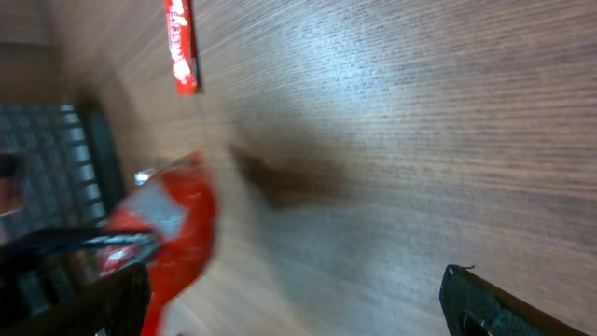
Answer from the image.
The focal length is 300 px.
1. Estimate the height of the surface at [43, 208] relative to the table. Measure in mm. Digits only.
125
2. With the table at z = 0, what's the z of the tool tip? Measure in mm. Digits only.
98
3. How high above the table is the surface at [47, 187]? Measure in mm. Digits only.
111
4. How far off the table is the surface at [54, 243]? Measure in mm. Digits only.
143
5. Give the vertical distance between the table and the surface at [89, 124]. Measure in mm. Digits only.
28
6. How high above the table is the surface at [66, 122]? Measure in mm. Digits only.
61
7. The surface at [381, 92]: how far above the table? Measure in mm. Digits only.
0
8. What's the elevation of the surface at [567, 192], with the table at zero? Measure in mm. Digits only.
0
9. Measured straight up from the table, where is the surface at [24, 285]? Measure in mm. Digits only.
162
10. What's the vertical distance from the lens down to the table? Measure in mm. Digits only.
154
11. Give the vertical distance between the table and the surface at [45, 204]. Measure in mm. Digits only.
120
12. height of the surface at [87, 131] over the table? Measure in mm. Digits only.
34
